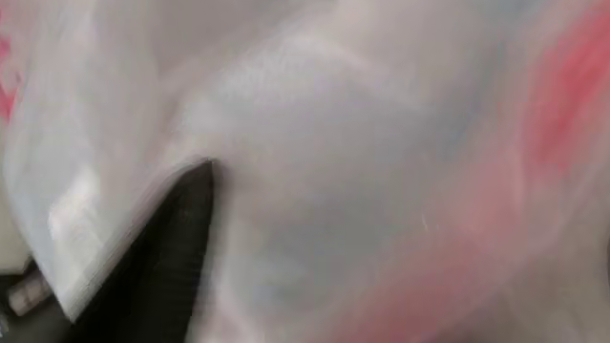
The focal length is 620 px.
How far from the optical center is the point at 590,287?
1.856ft

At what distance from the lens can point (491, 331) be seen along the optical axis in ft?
2.095

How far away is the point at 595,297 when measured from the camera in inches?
22.33

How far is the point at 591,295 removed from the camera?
568 millimetres
